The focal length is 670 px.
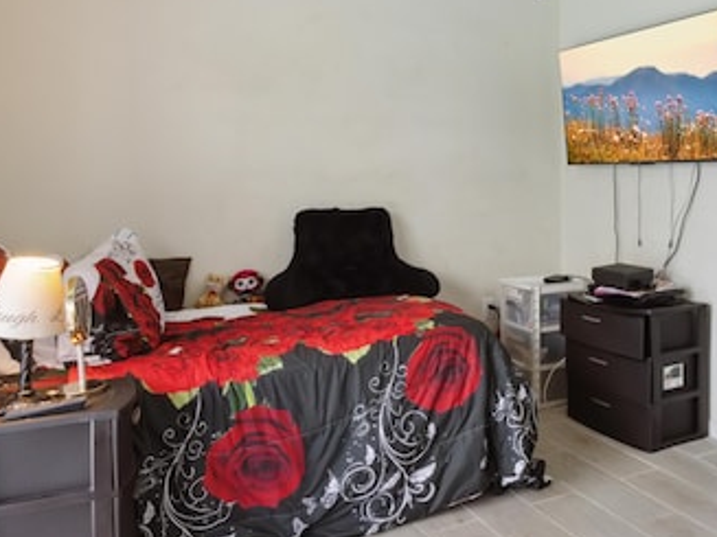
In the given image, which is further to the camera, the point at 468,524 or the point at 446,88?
the point at 446,88

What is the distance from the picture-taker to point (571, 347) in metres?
3.41

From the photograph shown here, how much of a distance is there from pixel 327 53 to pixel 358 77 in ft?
0.68

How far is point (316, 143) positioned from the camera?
3.55m

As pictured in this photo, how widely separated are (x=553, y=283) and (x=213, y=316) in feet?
5.87

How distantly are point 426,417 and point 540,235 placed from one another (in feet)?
6.37

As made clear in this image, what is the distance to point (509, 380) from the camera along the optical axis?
8.67 feet

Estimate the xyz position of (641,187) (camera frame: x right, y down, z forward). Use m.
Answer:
(1.55, -0.44, 3.45)

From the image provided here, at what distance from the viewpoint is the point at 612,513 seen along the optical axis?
97.1 inches

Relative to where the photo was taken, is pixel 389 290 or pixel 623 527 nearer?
pixel 623 527

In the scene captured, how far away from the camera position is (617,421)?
3127mm

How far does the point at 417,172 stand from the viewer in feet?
12.3

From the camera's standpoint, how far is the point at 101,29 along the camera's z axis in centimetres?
315

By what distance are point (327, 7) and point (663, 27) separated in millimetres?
1728

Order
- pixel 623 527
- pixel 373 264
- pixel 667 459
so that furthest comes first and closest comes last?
pixel 373 264, pixel 667 459, pixel 623 527

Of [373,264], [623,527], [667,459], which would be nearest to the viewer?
[623,527]

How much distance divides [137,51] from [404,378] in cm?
198

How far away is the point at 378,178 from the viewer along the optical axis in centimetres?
369

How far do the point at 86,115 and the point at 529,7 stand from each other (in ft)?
8.36

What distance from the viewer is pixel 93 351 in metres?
2.49

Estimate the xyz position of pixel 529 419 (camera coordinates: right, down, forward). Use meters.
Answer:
(0.69, 0.59, 2.65)

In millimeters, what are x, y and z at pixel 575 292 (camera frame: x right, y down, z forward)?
(1178, 129, 3498)

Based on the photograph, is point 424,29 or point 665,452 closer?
point 665,452
